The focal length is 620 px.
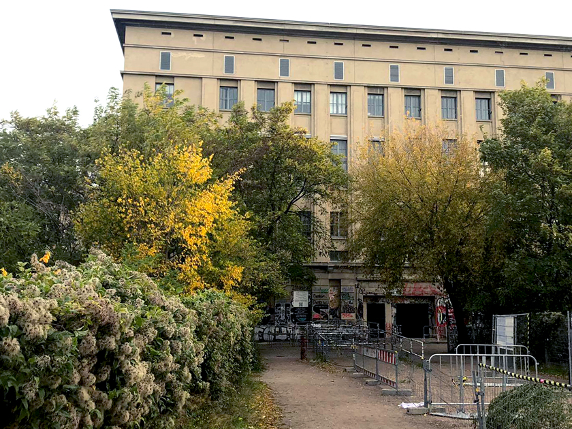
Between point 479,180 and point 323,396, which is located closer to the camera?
point 323,396

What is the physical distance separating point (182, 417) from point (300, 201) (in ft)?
104

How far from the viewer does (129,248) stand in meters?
16.0

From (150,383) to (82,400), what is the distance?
1.52 m

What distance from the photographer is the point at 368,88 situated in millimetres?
43736

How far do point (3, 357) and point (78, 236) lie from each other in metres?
17.6

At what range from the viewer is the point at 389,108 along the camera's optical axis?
43.3 metres

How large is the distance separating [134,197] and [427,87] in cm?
3110

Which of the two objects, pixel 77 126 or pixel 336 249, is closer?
pixel 77 126

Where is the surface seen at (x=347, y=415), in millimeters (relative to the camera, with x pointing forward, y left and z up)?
(12064, -1204, -3925)

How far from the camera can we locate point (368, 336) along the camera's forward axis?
2786 cm

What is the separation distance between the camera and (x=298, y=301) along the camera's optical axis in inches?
1553

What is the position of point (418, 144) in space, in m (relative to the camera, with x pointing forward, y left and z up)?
(27.29, -5.89, 3.10)

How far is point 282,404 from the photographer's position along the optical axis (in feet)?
45.7

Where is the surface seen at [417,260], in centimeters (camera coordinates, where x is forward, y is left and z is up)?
(2642, -564, -198)

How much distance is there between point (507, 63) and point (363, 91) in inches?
425

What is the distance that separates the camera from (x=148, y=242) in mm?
16973

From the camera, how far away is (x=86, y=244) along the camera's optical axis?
729 inches

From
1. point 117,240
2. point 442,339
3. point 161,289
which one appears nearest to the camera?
point 161,289

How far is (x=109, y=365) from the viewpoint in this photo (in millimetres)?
5565

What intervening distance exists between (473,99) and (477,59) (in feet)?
9.56

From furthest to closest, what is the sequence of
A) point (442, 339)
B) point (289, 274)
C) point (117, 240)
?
point (442, 339), point (289, 274), point (117, 240)

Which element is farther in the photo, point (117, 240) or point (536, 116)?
point (536, 116)
